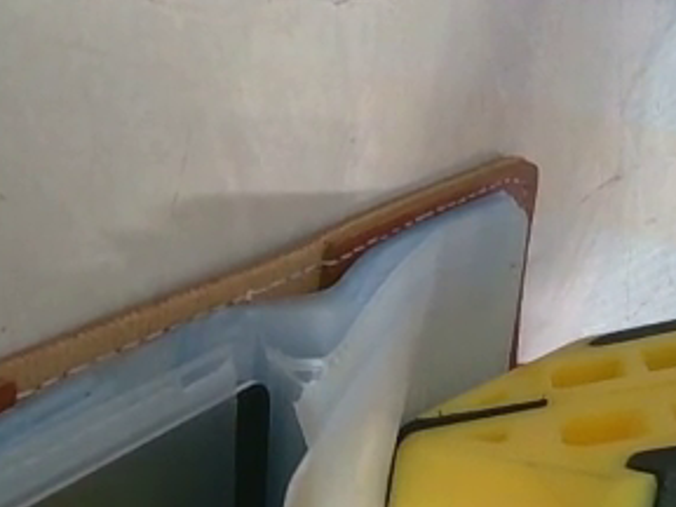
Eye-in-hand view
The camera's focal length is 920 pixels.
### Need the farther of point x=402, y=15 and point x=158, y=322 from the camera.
point x=402, y=15

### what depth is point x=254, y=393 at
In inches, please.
approximately 3.8 inches

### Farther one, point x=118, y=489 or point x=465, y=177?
point x=465, y=177

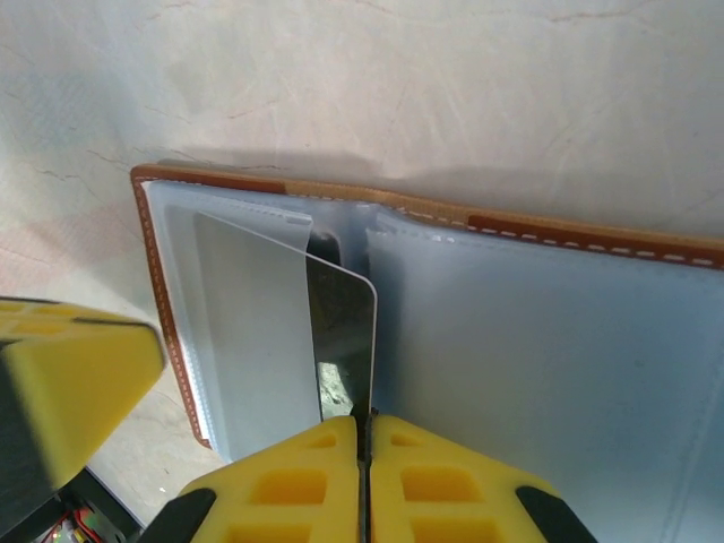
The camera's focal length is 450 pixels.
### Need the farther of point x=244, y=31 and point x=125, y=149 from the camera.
point x=125, y=149

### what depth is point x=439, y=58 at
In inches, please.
approximately 2.8 inches

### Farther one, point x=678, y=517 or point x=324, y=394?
point x=324, y=394

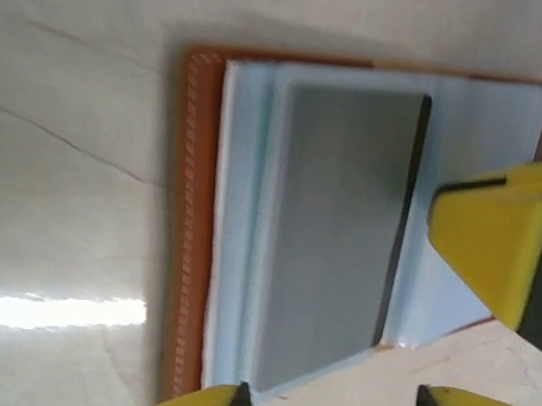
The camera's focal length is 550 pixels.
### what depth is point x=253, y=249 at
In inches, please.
approximately 5.6 inches

